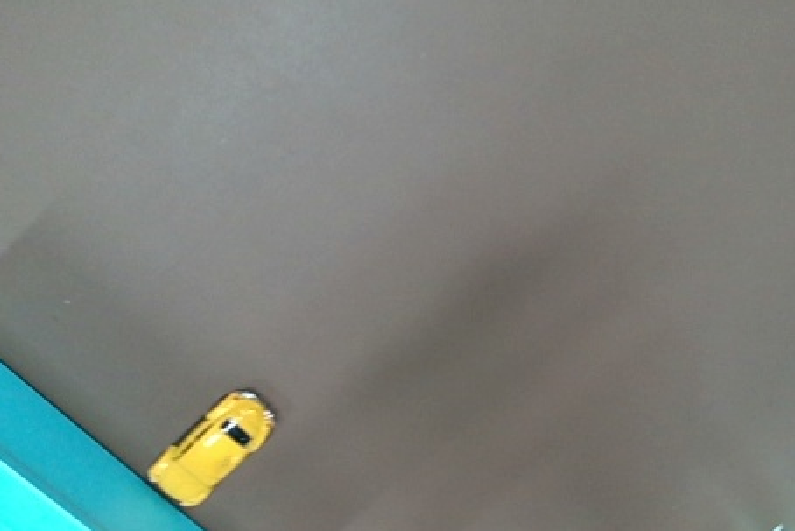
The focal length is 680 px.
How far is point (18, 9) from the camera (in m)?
0.437
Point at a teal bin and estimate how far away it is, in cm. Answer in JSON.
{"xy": [18, 440], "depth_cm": 45.4}
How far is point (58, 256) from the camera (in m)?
0.490
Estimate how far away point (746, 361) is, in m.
0.578
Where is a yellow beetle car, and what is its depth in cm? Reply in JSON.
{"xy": [212, 447], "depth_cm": 52.2}
